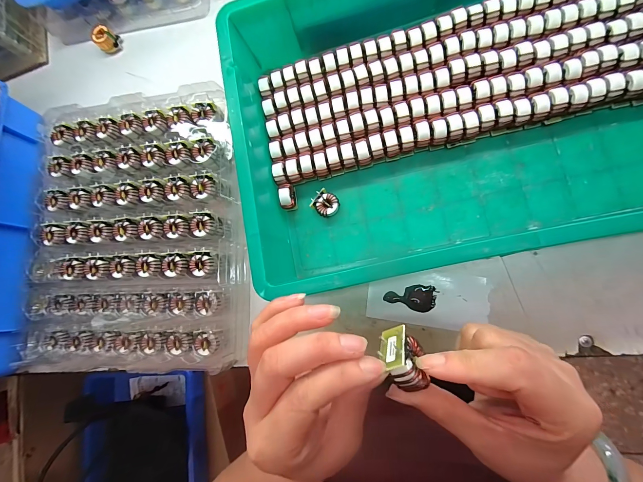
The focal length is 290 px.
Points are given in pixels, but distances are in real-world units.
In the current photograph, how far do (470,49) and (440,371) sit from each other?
306mm

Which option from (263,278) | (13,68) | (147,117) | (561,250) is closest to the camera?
(263,278)

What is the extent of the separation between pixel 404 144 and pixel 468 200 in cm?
8.6

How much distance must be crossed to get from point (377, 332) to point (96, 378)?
653 mm

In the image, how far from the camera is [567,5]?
26.9 cm

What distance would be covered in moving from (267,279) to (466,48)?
29.6 cm

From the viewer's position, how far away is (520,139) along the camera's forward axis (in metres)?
0.286

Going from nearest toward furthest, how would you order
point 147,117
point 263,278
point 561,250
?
1. point 263,278
2. point 561,250
3. point 147,117

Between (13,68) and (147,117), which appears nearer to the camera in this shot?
(147,117)

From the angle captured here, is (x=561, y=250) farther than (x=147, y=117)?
No

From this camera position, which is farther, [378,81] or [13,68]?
[13,68]

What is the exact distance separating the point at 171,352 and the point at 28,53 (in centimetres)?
50.4

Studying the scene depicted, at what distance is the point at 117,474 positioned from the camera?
0.577 metres

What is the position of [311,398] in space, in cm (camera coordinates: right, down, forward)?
(-0.5, 7.1, 12.8)

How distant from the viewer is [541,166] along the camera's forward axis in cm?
28.0

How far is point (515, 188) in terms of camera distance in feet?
0.926

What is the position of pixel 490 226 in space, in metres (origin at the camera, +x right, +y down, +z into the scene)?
(0.167, -0.014, 0.281)

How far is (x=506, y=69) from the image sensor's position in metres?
0.274

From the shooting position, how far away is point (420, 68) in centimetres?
29.1

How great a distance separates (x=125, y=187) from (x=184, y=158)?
7.8 centimetres

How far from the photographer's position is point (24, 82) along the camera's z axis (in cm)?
41.7

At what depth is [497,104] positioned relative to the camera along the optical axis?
26.9 cm

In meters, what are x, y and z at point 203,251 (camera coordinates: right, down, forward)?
(-0.120, 0.011, 0.291)
